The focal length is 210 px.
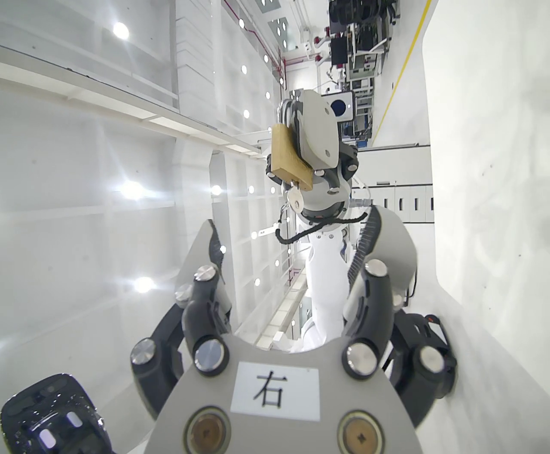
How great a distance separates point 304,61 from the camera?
20.511ft

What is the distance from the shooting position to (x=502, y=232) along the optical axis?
262 millimetres

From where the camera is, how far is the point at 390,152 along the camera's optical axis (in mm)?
2340

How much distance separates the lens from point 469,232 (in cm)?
35.1

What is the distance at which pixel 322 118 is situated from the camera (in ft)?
0.474

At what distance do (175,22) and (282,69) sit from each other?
145.91 inches

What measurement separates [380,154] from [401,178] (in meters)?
0.357

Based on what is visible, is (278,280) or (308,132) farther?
(278,280)

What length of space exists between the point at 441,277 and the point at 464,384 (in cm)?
183.5

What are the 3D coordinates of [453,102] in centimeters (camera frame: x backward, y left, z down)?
(-36.2, -32.7, -20.9)

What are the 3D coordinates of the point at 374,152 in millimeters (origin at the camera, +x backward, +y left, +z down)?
(-2359, -1122, -727)

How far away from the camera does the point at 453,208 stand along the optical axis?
40.4 cm

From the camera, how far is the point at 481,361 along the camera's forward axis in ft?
4.247

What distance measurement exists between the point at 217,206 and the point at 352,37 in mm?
4490

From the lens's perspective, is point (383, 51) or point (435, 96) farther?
point (383, 51)

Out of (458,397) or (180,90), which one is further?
(180,90)

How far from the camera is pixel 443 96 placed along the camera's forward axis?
400 millimetres
